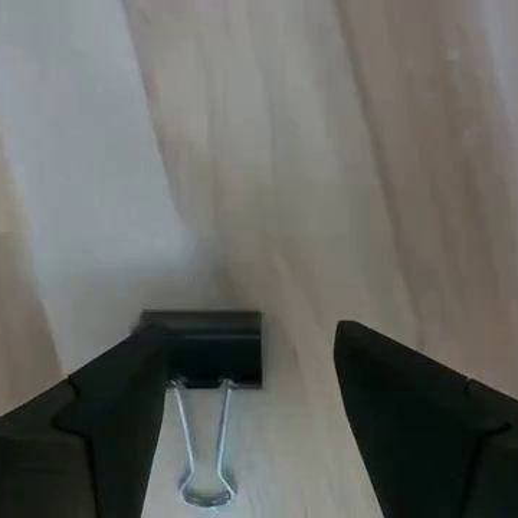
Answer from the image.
lateral and vertical TCP move to the black binder clip near <202, 350>:
1.3 centimeters left, 0.5 centimeters down
the black binder clip near <202, 350> ahead of fingertips along the gripper's axis:
0.7 centimeters
